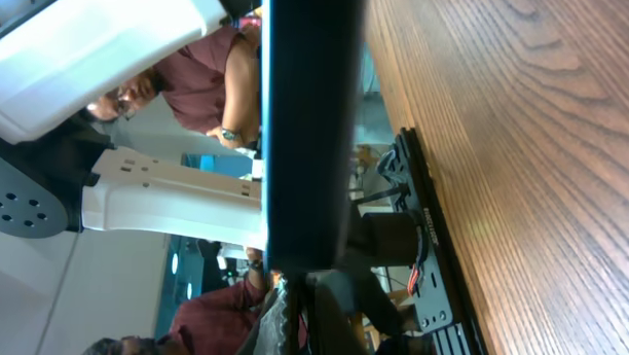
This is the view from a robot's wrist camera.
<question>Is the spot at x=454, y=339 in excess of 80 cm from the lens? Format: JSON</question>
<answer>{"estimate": false}</answer>
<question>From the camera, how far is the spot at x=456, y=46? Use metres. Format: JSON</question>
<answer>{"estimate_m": 0.376}</answer>
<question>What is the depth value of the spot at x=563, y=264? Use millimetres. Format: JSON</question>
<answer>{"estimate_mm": 237}</answer>
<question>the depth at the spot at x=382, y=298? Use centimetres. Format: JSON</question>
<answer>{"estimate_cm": 134.0}</answer>
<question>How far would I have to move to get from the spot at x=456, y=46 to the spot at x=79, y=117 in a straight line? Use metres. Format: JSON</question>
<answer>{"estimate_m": 0.387}</answer>
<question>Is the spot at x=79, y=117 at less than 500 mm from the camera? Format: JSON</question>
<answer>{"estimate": true}</answer>
